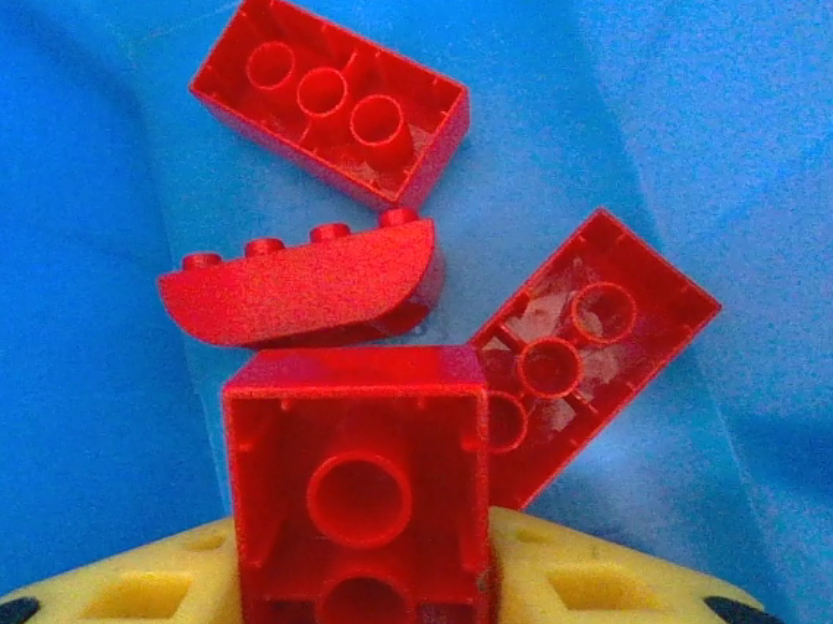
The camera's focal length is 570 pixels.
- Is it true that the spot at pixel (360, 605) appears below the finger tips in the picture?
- Yep
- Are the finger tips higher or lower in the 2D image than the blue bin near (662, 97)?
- Lower
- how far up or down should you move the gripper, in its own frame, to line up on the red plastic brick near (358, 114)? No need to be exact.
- Up by 0.06 m
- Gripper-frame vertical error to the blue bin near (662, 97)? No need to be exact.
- Up by 0.06 m
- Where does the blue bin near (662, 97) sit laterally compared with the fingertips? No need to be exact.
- Right by 0.06 m
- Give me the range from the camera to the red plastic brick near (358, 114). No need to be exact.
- 0.14 m
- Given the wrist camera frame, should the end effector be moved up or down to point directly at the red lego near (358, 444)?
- Up
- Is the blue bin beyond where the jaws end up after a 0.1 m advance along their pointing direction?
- Nope
